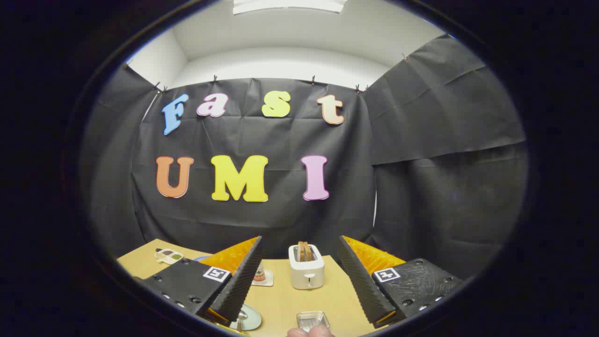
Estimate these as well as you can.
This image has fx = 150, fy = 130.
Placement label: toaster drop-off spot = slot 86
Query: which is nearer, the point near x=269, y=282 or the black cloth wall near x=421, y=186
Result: the point near x=269, y=282
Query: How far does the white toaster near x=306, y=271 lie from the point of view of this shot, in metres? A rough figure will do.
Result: 0.39 m
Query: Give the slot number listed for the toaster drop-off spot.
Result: The toaster drop-off spot is slot 86.
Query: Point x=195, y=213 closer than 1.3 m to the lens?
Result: yes
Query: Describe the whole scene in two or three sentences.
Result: A fisheye view shows a wooden table with a toaster and a few small items on it, framed by two black and orange gripper jaws. Behind the table, dark cloth hangs on the walls with large colourful letters spelling "Fast UMI". A bright light is visible on the ceiling above.
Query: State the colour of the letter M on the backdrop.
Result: The letter M is yellow.
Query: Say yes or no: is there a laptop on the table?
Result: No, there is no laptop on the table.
